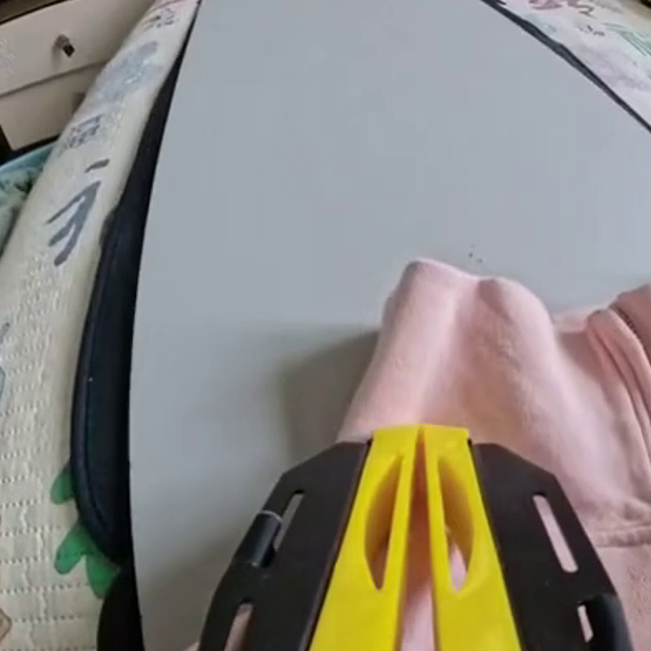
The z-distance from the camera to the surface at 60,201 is 38.3 centimeters.
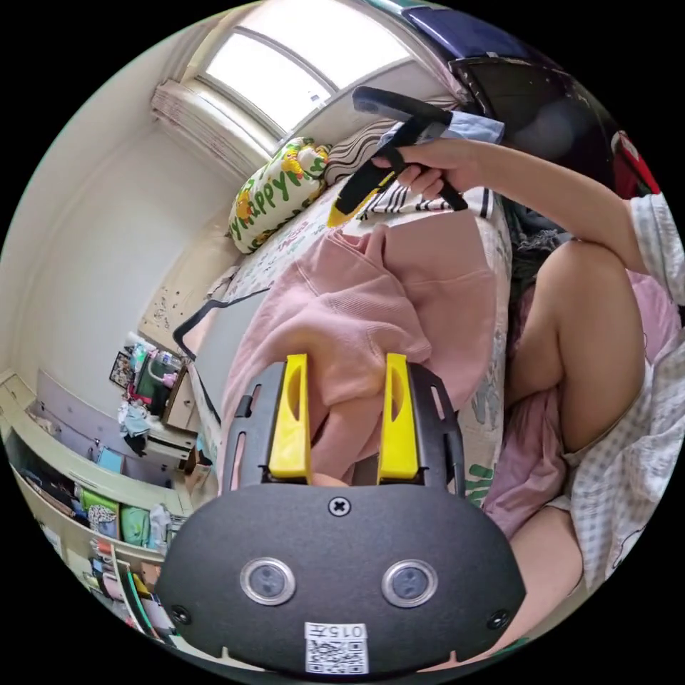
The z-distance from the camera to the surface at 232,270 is 172.0 centimeters.
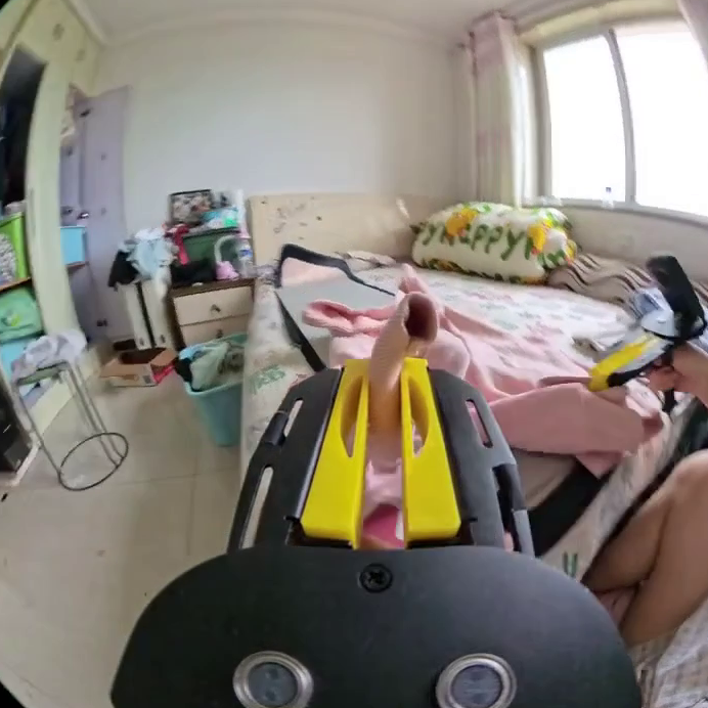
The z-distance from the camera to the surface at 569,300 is 118.8 centimeters.
